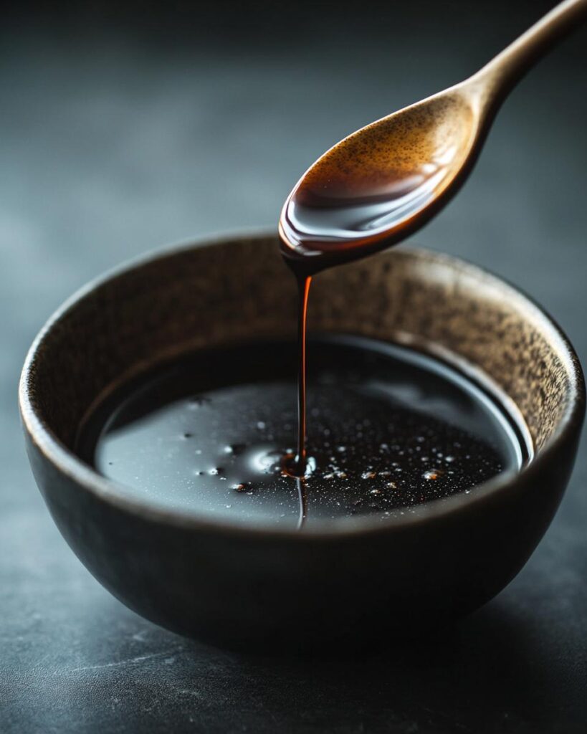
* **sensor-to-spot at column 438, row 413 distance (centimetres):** 41.3
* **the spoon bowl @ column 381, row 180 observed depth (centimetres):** 38.8
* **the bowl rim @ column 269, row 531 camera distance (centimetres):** 31.3
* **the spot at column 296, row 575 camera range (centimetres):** 31.8
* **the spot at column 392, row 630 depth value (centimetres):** 33.4
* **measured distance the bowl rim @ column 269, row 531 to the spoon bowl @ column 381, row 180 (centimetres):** 11.1
